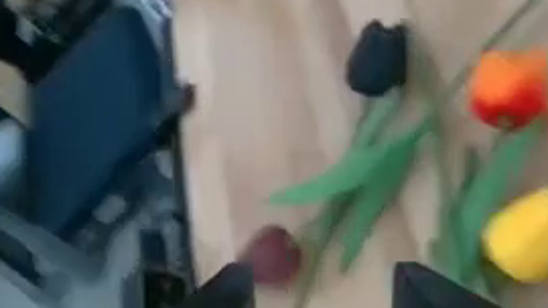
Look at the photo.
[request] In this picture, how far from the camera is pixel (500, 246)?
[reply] ~30.0 cm
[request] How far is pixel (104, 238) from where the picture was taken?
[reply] ~132.2 cm
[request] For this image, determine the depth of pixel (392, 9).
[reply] ~44.0 cm
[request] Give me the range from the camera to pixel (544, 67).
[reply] ~33.4 cm
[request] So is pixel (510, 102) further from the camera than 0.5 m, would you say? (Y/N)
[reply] N
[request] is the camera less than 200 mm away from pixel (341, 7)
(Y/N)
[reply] N
